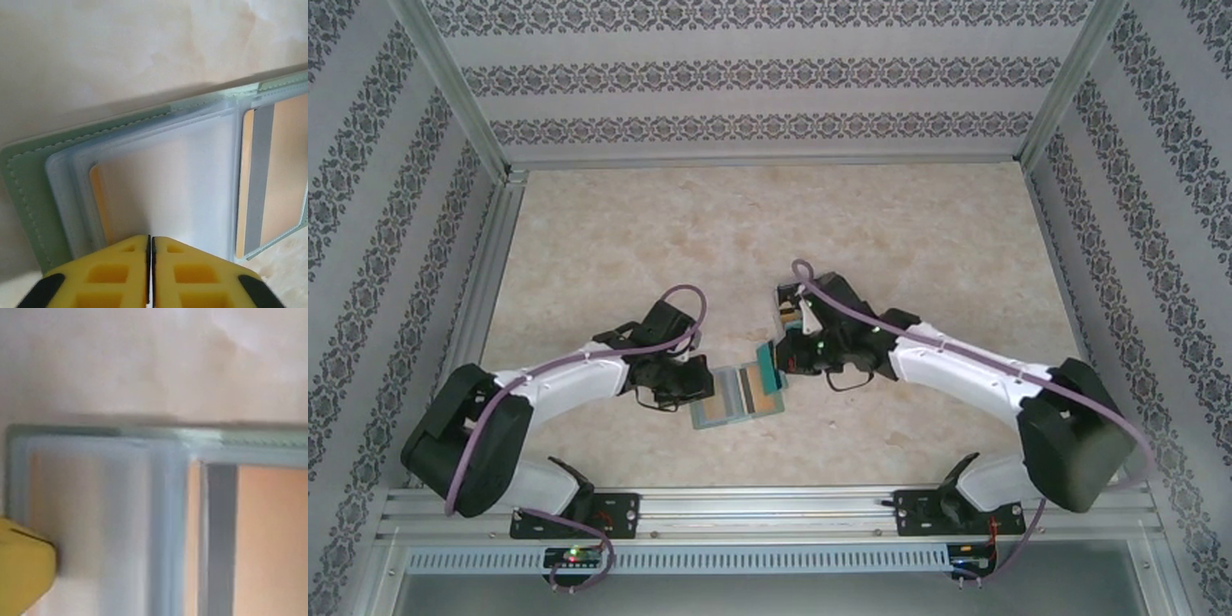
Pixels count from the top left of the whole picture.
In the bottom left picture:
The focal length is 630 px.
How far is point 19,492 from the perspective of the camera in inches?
9.96

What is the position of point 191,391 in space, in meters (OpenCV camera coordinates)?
(0.012, -0.022, 0.200)

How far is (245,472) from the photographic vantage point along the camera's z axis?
0.613ft

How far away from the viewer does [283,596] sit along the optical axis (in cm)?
17.8

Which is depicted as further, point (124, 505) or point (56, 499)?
point (56, 499)

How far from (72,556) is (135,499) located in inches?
1.52

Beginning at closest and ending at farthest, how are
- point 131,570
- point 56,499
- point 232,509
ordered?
point 232,509 < point 131,570 < point 56,499

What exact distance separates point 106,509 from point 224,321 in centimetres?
7.6

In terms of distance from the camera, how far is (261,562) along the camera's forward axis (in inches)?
7.19

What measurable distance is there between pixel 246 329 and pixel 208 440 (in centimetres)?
3.5

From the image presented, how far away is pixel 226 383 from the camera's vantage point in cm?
19.1

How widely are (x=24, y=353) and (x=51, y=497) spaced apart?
0.057m

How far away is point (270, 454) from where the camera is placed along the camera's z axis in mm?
182

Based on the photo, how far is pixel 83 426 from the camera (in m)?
0.231

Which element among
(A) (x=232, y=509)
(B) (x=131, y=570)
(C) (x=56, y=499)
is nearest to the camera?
(A) (x=232, y=509)

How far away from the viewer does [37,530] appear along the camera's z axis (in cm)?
24.5

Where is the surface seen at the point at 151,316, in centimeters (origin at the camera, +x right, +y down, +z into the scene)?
(0.0, -4.7, 20.9)

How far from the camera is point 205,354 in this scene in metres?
0.196

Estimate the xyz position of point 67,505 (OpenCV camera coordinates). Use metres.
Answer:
(-0.032, 0.017, 0.235)

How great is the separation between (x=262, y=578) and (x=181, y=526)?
0.032 metres

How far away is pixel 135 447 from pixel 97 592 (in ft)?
0.179

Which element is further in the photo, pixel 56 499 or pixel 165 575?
pixel 56 499

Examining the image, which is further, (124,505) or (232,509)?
(124,505)
